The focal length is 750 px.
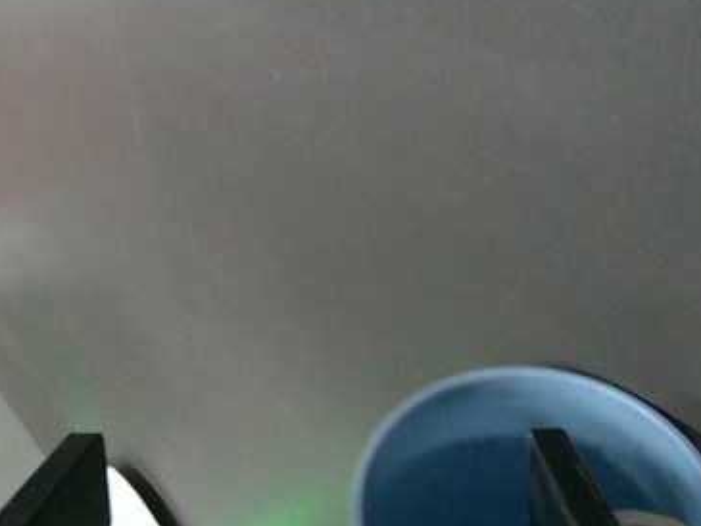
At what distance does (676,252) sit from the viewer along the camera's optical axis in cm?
15.6

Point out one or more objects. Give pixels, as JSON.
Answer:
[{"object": "cup", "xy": [515, 500]}]

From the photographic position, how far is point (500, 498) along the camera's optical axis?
0.624ft

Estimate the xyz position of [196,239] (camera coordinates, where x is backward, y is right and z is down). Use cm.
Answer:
(-33.7, -6.9, -1.1)

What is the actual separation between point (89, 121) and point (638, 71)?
30.2 centimetres

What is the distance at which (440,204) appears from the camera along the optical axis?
20.6 centimetres

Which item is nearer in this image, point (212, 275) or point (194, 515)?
point (212, 275)

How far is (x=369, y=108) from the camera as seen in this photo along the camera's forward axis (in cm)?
21.1

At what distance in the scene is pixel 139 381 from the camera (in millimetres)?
492

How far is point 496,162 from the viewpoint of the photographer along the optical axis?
0.184 metres

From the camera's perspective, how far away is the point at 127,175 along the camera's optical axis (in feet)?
1.206

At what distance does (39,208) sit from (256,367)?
25.5 centimetres

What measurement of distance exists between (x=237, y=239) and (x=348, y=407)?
81 mm

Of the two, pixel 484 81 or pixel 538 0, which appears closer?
pixel 538 0

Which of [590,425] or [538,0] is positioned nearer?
[538,0]

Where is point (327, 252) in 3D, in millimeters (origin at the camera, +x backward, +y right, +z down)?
(-259, -8, -4)

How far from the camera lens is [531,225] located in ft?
0.604

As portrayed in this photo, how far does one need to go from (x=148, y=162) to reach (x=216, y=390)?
0.125m
